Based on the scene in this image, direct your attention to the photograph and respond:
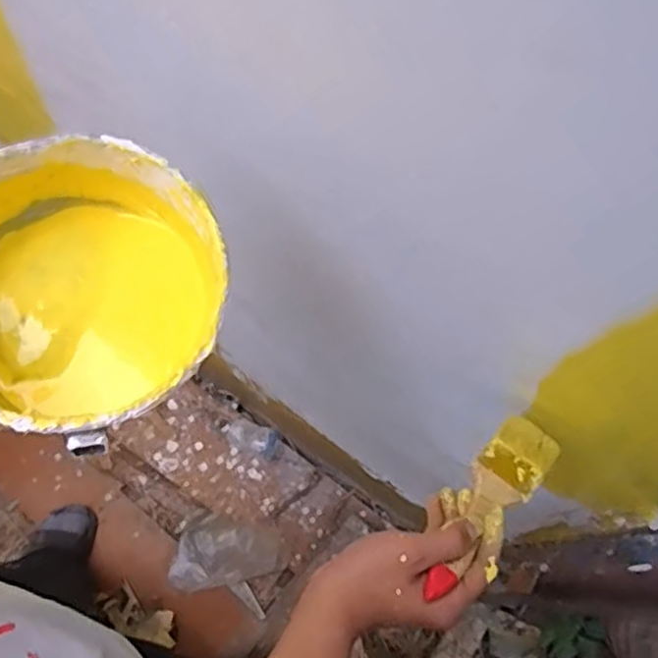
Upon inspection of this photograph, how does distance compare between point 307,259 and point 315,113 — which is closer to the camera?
point 315,113

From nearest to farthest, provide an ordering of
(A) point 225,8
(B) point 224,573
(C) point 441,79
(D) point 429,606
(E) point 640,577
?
(D) point 429,606 → (E) point 640,577 → (A) point 225,8 → (C) point 441,79 → (B) point 224,573

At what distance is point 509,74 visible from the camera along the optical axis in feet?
2.558

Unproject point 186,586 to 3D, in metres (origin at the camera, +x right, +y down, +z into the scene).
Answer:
(-0.259, 0.461, 1.242)

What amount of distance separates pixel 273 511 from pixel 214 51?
0.846m

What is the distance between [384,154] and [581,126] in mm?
227

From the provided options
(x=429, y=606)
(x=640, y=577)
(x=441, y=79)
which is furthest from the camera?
(x=441, y=79)

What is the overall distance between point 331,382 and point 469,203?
34.7 cm

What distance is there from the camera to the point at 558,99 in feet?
2.580

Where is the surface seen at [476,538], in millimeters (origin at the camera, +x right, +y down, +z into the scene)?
(96, 138, 473)

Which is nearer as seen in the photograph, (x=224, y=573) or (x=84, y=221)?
(x=84, y=221)

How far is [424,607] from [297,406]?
66.8 cm

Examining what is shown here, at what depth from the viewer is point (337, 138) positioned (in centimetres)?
86.6

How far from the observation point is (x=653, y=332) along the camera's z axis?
434 millimetres

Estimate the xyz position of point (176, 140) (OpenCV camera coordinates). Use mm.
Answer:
(-191, -235, 841)

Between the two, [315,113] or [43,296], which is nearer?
[43,296]

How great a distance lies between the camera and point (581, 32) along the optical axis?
0.742 meters

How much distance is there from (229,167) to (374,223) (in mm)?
208

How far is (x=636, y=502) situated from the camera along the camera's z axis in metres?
0.611

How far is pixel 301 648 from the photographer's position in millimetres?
434

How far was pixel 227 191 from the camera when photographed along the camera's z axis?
3.010ft

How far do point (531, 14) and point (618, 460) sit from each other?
46.8 cm

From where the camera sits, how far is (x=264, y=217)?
3.128 feet
